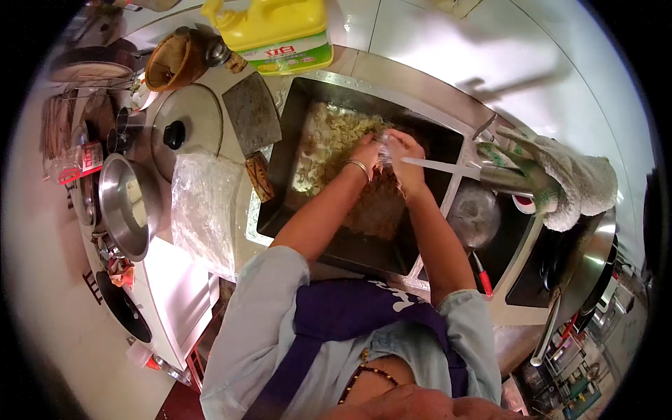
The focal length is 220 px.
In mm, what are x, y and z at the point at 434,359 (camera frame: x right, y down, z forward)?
(113, 153, 185)

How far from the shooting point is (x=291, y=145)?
584 millimetres

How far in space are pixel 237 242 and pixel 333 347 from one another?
40.1 cm

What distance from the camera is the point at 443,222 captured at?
34.6 centimetres

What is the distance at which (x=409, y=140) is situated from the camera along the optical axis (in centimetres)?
37.5

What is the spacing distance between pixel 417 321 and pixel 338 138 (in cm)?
48.4

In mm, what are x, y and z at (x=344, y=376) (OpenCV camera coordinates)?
(12, 150, 171)

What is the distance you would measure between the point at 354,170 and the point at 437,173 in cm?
19.1

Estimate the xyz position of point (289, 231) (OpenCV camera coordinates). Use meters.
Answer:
(-0.067, 0.014, 0.331)

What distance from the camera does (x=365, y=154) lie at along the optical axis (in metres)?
0.410

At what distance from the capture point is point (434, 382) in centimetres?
16.2

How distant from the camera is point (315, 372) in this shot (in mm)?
170

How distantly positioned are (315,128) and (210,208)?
13.77 inches

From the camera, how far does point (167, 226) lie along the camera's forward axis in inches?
20.19

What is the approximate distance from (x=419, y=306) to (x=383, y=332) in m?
0.068

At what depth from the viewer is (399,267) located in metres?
0.519

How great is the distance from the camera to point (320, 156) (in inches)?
23.19
